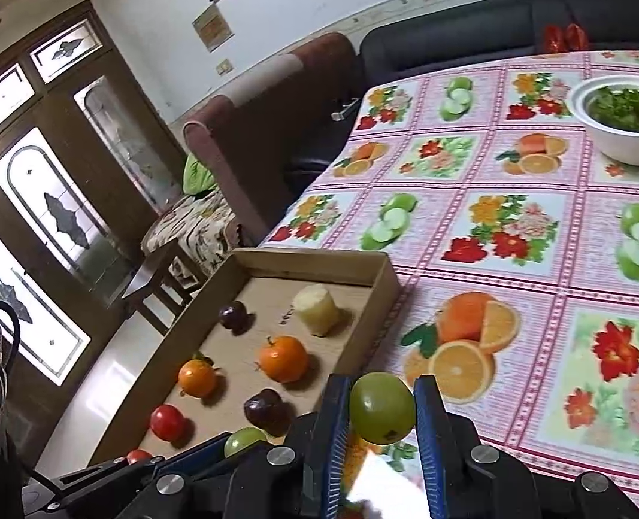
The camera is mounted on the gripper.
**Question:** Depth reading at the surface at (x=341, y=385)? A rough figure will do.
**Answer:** Around 0.1 m.

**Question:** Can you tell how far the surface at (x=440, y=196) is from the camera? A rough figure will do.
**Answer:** Around 0.4 m.

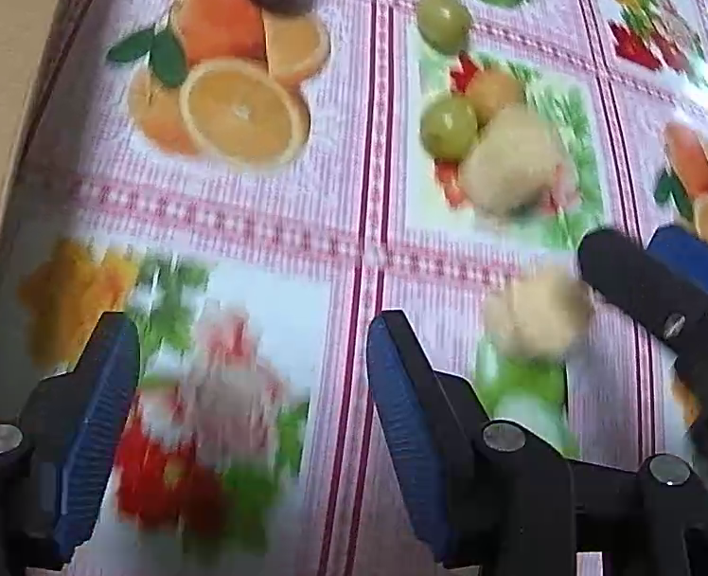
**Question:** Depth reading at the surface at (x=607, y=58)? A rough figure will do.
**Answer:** Around 0.3 m.

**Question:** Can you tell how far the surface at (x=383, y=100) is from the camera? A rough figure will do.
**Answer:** Around 0.2 m.

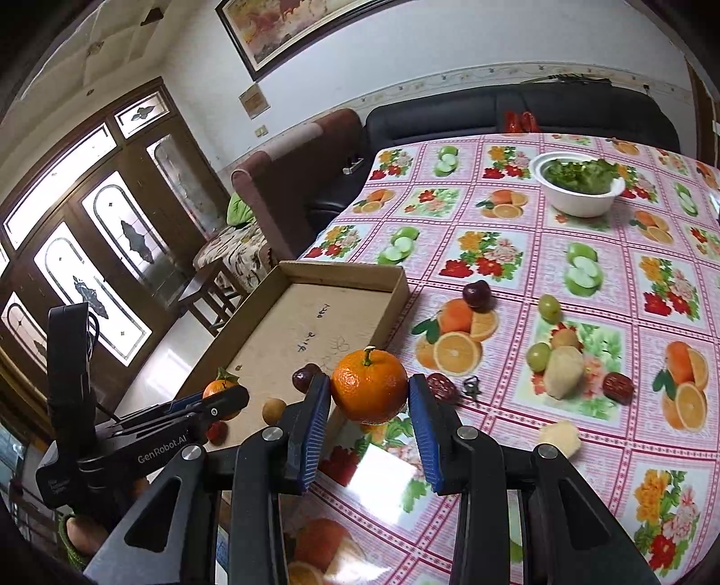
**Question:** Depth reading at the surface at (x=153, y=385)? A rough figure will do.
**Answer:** Around 1.9 m.

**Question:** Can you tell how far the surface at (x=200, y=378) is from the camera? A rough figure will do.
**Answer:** Around 0.3 m.

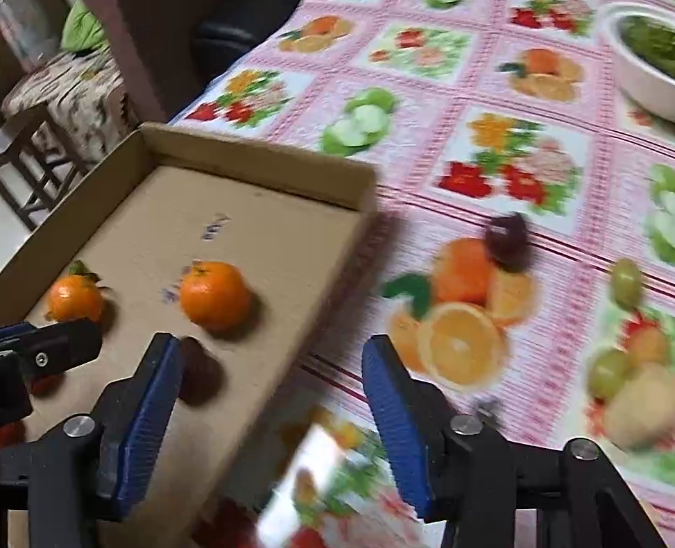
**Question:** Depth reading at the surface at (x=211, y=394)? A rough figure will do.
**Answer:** Around 0.2 m.

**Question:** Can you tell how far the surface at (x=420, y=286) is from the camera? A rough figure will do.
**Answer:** Around 0.2 m.

